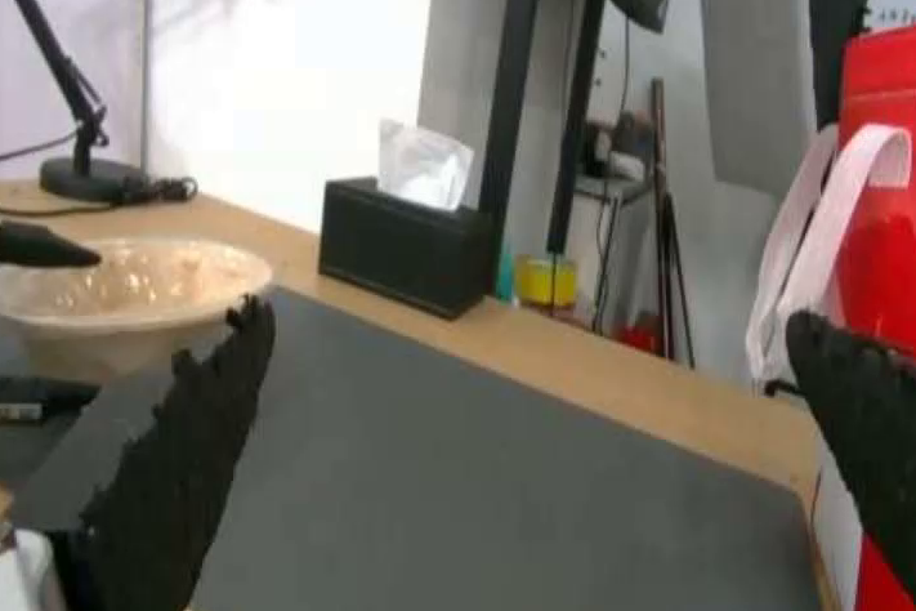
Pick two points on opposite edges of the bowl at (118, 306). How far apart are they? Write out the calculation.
Physical size ≈ 20.0 cm
Opposite edges: (16, 333), (269, 267)
Apparent size = √((269 - 16)² + (333 - 267)²) = 261 px
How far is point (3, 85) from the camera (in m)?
1.226
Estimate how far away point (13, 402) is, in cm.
39.9
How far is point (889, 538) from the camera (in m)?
0.098
